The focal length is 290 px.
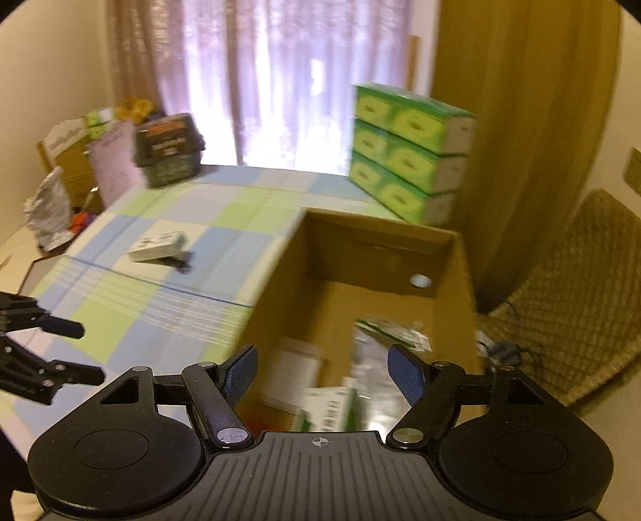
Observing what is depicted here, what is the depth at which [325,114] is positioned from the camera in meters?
1.394

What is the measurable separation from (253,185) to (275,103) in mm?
986

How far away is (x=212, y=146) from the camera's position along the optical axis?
157.7 cm

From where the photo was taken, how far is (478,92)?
50.9cm

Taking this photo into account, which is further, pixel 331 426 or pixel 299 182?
pixel 299 182

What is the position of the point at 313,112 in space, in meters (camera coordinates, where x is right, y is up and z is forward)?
(-0.021, 0.857, 1.408)

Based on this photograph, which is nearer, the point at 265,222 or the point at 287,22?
the point at 265,222

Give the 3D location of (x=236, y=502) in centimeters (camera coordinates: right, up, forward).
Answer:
(-1.3, -3.7, 3.8)

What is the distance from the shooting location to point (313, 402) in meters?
0.290

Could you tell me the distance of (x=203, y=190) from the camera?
68.9 cm

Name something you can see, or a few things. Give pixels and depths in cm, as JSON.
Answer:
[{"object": "open cardboard box", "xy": [277, 289], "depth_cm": 34.2}]

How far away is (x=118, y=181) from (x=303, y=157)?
3.304 ft

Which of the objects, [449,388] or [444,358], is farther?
[444,358]

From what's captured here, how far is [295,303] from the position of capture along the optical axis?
43.5 cm

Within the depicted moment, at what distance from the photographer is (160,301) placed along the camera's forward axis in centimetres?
44.0

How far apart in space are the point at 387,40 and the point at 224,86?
0.857 metres

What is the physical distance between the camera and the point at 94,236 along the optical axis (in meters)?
0.564

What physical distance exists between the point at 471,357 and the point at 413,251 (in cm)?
18.7
